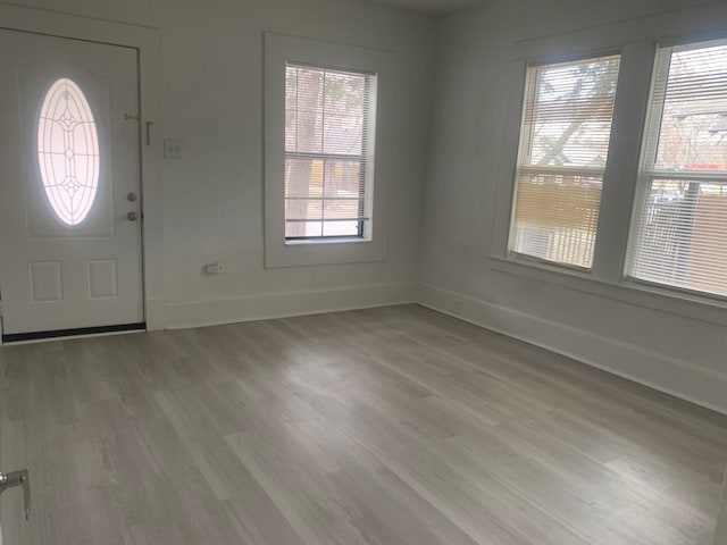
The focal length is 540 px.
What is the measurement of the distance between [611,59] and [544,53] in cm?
56

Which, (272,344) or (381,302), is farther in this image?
(381,302)

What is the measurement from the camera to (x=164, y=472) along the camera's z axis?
2320 millimetres

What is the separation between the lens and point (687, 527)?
211cm

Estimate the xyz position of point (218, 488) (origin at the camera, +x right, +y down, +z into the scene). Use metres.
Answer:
(-0.59, 0.89, 2.22)

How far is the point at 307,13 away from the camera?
4398 mm

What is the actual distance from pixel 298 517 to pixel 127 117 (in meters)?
3.09

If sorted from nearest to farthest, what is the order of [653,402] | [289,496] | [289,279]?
[289,496] < [653,402] < [289,279]

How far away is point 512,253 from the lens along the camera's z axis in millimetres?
4465

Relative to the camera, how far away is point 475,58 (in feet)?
15.4

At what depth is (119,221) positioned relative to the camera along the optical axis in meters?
3.99

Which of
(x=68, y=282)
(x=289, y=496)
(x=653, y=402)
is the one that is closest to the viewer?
(x=289, y=496)

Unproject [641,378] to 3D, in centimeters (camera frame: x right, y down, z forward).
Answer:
(183, 70, 357)

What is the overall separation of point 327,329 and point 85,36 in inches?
107

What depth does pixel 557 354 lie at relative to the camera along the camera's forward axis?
4055 millimetres

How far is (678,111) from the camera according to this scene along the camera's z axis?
3275 millimetres

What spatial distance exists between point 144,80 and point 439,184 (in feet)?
8.73

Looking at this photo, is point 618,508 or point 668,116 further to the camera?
point 668,116

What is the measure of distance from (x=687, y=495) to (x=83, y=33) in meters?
4.37

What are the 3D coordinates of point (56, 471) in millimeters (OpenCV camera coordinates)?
(-1297, 841, 2293)

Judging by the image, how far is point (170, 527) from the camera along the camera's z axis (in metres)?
1.98

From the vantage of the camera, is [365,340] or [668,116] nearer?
[668,116]

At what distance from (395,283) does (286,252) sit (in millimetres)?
1229
